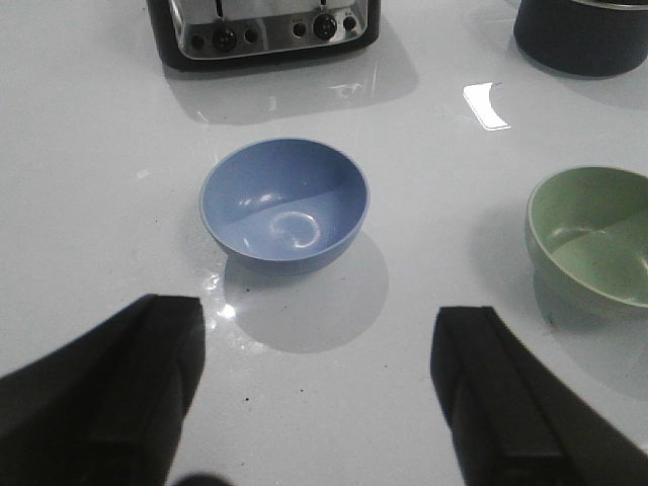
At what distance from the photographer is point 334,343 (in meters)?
0.37

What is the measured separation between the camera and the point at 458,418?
0.09 metres

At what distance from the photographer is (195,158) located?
0.50m

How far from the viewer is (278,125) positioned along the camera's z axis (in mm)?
536

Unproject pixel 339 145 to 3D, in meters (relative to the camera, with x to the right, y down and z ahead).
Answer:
(0.016, -0.080, 0.514)

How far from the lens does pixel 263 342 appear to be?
14.70 inches

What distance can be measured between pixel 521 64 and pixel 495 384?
59.6 centimetres

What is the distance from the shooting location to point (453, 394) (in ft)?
0.32

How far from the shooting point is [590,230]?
424 millimetres

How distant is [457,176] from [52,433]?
450 mm

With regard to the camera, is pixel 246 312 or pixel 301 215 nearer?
pixel 246 312

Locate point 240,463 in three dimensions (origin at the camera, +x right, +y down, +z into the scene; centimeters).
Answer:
(-5.4, 15.3, 32.1)

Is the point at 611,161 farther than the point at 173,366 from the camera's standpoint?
Yes

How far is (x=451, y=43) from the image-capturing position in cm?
63.3

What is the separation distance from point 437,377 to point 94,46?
666 millimetres

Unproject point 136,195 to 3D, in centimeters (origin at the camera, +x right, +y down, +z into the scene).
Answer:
(-17.7, -2.5, 47.1)

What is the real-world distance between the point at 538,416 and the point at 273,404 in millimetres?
289

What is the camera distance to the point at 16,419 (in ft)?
0.23

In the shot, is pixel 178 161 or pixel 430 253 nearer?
pixel 430 253

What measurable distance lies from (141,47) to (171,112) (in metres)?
0.14

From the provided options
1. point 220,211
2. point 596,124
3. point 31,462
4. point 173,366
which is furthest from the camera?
point 596,124

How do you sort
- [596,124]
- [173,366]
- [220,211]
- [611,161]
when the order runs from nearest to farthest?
[173,366]
[220,211]
[611,161]
[596,124]

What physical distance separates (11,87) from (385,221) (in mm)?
463
